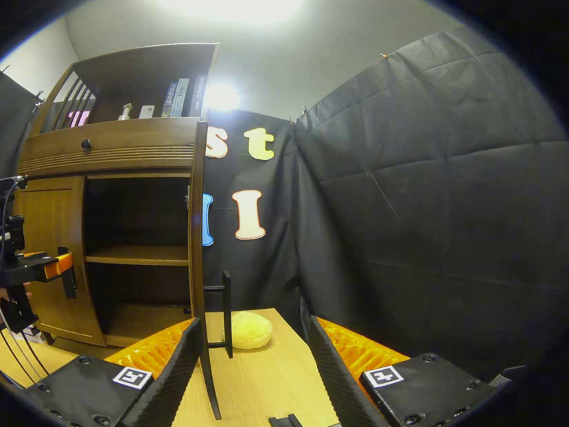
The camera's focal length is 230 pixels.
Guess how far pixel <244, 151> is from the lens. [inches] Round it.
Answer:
I'd say 48 inches.
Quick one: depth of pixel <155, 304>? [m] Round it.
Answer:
I'd say 0.68 meters.
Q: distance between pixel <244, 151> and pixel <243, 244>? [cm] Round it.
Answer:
I get 60 centimeters.
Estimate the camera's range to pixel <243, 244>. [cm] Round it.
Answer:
Around 113 centimeters.
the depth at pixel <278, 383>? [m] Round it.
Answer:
It's roughly 0.41 meters from the lens.
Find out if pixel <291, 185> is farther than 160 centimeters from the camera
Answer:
No.
